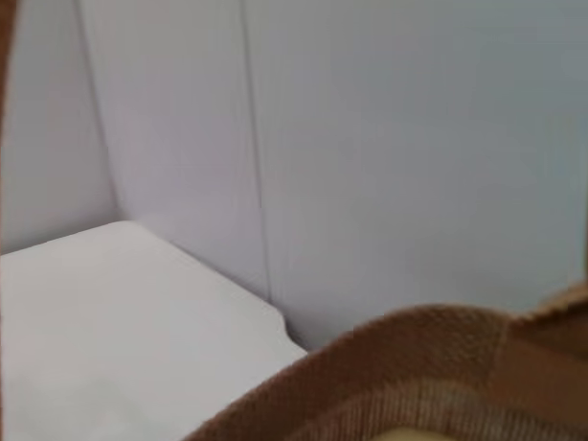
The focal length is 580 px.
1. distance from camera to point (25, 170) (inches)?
29.1 inches
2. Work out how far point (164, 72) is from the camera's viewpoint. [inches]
23.5 inches
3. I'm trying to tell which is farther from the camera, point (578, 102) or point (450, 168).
point (450, 168)
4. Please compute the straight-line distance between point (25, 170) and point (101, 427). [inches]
16.7 inches
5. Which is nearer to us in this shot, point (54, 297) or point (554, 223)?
point (554, 223)
